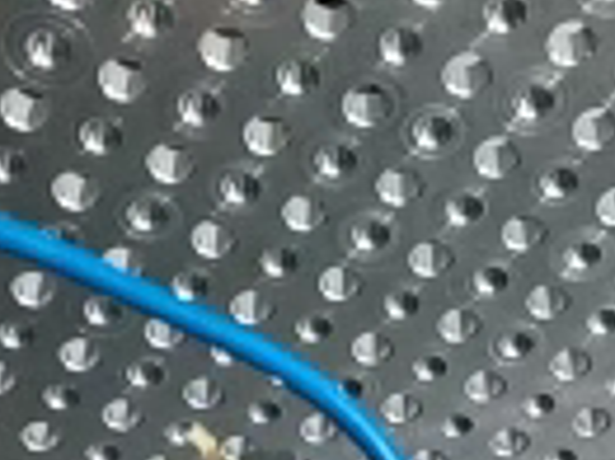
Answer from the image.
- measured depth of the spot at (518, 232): 291mm
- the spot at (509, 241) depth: 291mm
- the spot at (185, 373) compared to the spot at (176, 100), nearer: The spot at (176, 100)
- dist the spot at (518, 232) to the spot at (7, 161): 103mm
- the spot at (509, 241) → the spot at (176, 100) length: 74mm
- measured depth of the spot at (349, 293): 301mm
